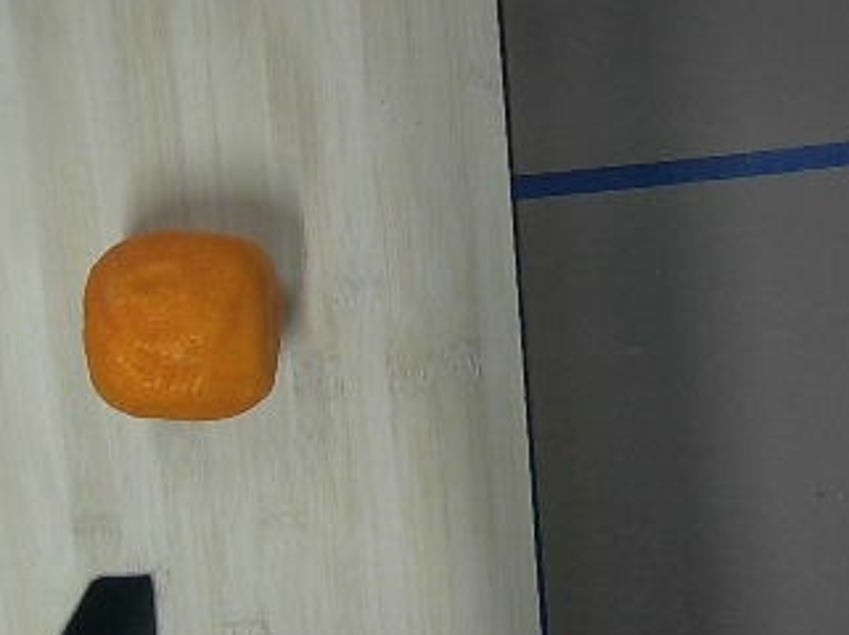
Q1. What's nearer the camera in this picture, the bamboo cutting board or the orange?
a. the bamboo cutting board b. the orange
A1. b.

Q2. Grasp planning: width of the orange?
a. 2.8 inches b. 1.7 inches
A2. a.

